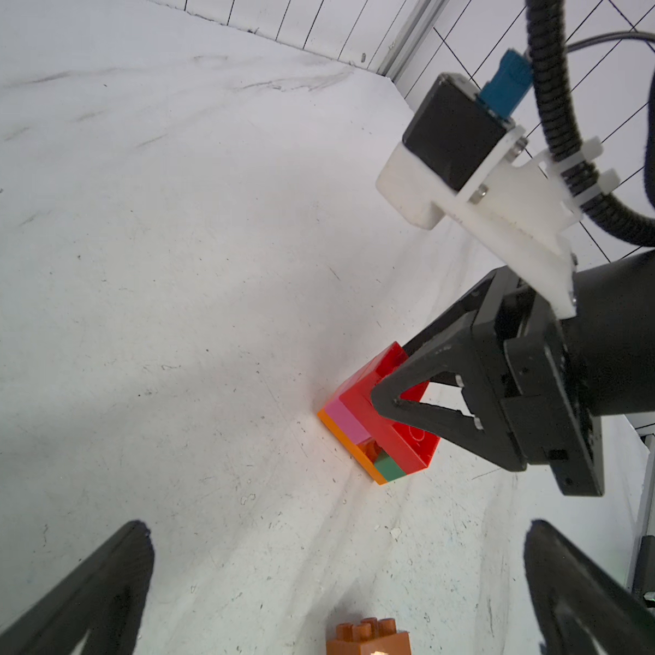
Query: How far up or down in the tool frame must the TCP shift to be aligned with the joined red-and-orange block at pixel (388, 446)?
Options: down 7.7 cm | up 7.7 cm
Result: down 7.7 cm
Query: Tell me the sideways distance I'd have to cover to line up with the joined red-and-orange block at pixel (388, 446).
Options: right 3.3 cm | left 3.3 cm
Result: right 3.3 cm
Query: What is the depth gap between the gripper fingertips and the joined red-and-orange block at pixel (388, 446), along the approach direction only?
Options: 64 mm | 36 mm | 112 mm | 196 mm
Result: 112 mm
